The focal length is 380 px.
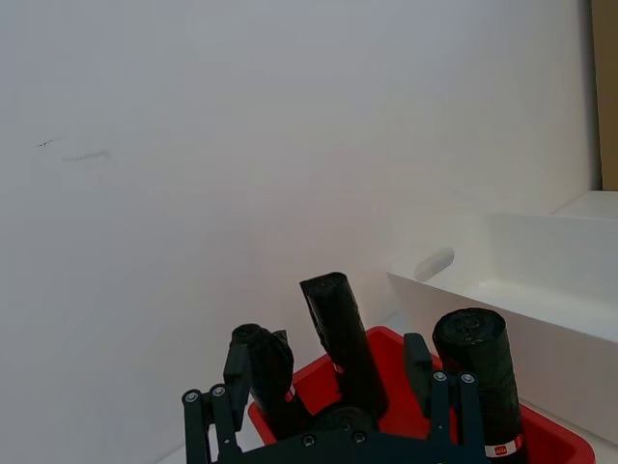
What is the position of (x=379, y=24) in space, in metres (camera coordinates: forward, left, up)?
(0.516, -0.093, 0.275)

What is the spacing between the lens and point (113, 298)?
0.407 meters

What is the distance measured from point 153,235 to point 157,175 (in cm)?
6.6

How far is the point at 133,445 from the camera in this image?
43.2cm

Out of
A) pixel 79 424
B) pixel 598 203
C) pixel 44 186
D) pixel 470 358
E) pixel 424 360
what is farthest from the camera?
pixel 598 203

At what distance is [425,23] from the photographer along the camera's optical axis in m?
0.551

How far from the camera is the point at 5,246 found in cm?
36.0

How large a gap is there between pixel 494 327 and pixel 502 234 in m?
0.339

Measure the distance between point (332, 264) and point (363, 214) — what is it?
84mm

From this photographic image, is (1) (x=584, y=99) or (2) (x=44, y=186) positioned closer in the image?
(2) (x=44, y=186)

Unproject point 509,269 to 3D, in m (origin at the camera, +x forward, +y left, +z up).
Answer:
(0.551, -0.289, -0.062)

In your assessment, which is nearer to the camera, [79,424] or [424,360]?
[424,360]

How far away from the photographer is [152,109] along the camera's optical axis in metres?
0.406

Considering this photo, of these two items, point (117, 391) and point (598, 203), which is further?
point (598, 203)

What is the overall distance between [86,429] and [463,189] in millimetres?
613

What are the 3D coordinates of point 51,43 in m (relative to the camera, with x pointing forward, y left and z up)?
(0.361, 0.248, 0.175)

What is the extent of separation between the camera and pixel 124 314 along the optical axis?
16.29 inches

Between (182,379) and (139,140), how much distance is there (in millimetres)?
279

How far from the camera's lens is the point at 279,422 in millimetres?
353

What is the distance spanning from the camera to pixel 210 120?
43.3cm

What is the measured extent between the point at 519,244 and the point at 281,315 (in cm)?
34.2

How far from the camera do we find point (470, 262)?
0.572 meters

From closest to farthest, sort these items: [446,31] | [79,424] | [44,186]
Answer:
[44,186] < [79,424] < [446,31]
